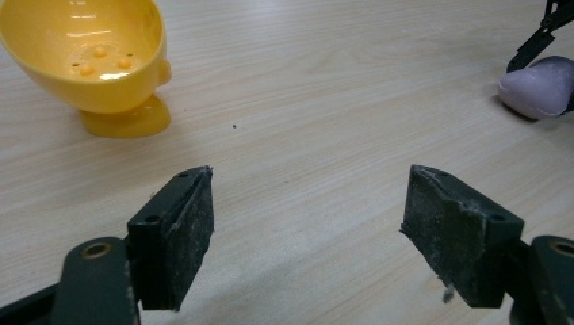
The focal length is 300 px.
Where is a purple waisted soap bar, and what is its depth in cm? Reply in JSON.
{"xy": [536, 87], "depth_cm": 24.1}
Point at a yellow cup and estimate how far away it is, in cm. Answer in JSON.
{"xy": [84, 44], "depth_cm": 19.1}
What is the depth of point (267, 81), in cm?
23.6
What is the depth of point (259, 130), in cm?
20.0
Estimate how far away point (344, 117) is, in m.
0.22
